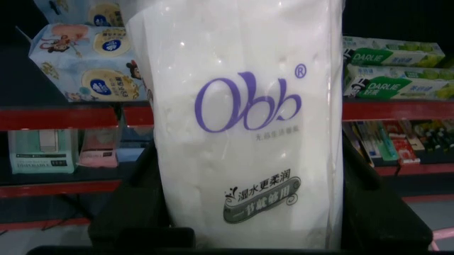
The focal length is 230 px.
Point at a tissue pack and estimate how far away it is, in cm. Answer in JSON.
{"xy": [82, 55], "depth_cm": 30.4}
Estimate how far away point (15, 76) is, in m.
0.404
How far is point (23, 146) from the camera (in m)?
0.695
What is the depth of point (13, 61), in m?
0.421
